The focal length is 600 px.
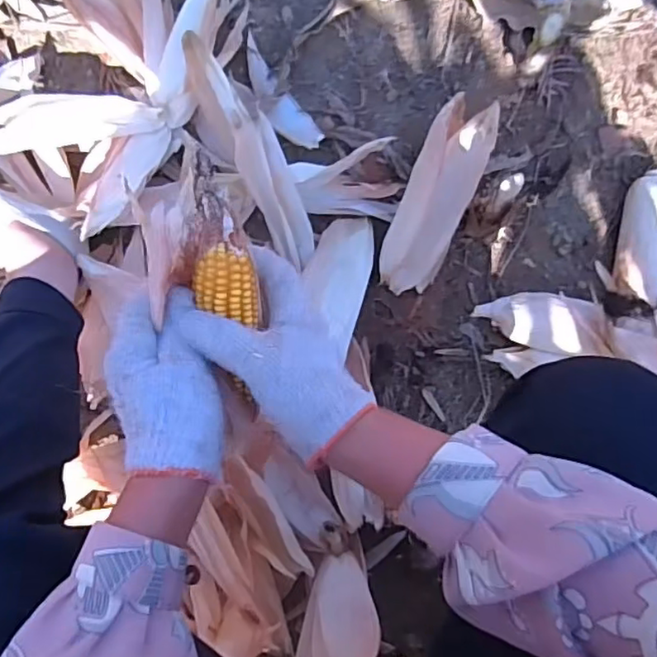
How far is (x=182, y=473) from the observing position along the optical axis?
344 millimetres

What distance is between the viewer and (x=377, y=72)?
0.77m

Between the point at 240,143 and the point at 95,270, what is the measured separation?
0.22m

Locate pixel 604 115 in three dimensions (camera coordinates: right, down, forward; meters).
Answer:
(0.328, -0.257, 0.769)

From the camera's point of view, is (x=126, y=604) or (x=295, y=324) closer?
(x=126, y=604)

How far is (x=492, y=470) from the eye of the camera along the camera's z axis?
0.35 metres

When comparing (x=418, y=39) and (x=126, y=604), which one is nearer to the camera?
(x=126, y=604)

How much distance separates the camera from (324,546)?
689mm

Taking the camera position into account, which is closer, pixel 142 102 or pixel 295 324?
pixel 295 324

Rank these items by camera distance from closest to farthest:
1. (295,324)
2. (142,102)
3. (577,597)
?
(577,597)
(295,324)
(142,102)

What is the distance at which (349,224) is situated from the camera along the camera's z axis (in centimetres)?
73.5

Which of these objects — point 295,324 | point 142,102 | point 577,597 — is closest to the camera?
point 577,597

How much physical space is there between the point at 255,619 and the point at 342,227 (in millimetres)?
456

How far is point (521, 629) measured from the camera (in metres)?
0.35

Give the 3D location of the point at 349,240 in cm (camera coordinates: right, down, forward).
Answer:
(2.2, -10.5, 72.2)

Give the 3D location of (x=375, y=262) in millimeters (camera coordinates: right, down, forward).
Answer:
(54, -81, 748)

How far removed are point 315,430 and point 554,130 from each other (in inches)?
22.75

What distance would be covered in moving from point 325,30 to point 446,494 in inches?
25.50

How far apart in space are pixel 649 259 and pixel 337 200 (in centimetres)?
35.8

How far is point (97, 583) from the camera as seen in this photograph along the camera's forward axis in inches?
12.80

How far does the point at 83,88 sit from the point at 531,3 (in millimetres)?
576

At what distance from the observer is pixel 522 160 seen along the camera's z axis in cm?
75.0

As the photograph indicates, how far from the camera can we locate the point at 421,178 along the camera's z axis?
70.8 centimetres
